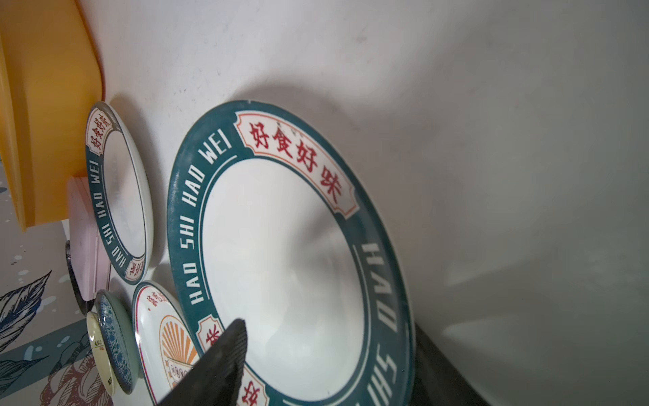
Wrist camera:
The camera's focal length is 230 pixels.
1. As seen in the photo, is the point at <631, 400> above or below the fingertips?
Below.
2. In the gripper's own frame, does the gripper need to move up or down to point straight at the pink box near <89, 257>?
Down.
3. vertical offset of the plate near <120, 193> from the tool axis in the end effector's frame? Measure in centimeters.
Down by 2.8 cm.
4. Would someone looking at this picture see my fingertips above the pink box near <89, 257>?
No.
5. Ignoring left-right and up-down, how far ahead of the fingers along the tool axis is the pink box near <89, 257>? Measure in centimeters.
About 19.6 cm.
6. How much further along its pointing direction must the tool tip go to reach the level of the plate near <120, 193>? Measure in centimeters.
About 18.4 cm.
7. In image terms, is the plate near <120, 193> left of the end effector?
Yes.
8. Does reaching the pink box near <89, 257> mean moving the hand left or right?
Left.
